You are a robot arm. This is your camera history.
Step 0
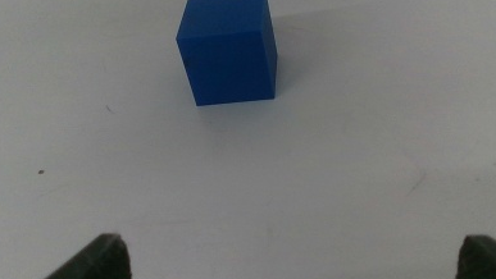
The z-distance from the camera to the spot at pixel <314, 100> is 350 millimeters.
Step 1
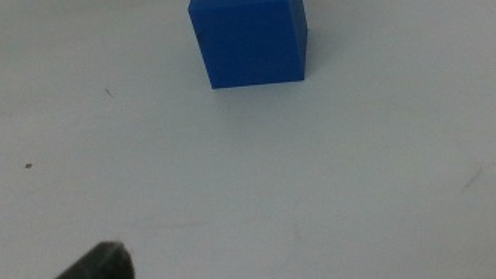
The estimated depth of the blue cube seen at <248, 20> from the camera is 336 millimeters.
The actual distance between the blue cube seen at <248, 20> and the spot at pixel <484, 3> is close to 140 millimeters.
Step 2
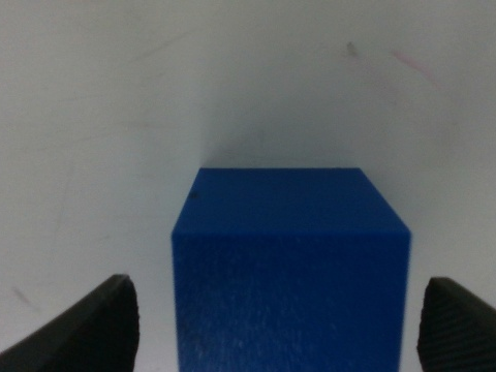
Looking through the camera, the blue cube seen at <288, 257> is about 98 millimeters away.
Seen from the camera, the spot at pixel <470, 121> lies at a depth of 141 millimeters.
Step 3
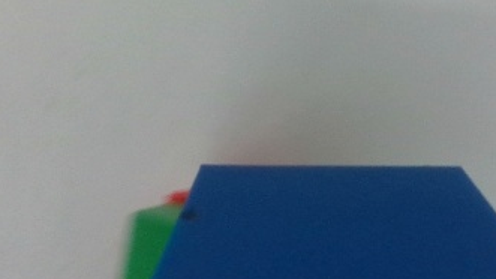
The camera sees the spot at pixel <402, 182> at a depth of 138 millimeters.
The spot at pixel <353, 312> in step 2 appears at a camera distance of 102 millimeters.
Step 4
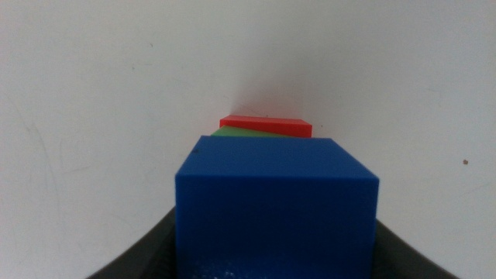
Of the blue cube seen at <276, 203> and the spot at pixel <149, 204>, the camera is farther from the spot at pixel <149, 204>.
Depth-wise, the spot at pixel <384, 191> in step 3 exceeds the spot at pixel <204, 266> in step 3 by 36 millimeters.
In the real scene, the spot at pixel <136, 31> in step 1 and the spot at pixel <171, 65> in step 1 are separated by 53 millimeters, point to point.
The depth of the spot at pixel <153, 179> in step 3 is 290 millimeters.
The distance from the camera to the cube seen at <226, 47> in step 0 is 334 millimeters.
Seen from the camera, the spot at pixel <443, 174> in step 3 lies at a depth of 144 millimeters.
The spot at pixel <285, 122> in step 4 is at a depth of 212 millimeters.
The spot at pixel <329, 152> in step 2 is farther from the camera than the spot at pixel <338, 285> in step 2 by 43 millimeters.
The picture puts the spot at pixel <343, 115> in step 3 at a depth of 283 millimeters.
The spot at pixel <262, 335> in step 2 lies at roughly 103 millimeters from the camera.
